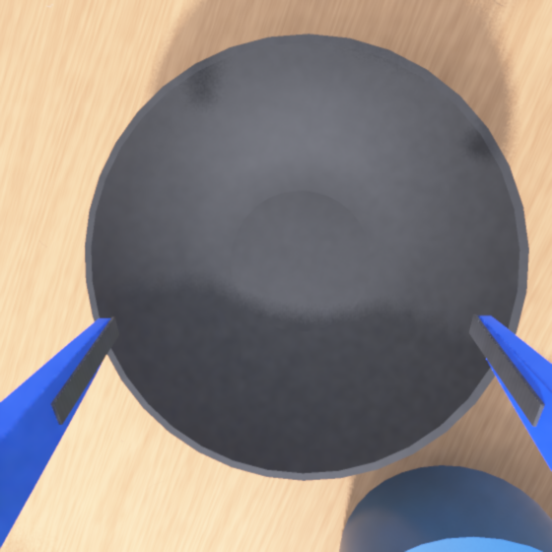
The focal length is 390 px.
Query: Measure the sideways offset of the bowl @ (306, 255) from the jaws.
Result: Right: 0.8 centimetres.
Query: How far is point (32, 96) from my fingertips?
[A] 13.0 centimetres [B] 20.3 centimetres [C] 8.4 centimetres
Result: [B] 20.3 centimetres
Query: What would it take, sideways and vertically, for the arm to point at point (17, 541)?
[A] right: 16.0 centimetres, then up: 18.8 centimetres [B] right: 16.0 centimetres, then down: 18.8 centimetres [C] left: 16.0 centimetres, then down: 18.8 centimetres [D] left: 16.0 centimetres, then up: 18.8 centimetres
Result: [C] left: 16.0 centimetres, then down: 18.8 centimetres
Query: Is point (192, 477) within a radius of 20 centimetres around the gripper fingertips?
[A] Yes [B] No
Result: [A] Yes
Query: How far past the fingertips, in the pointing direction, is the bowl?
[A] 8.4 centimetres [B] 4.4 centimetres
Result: [A] 8.4 centimetres
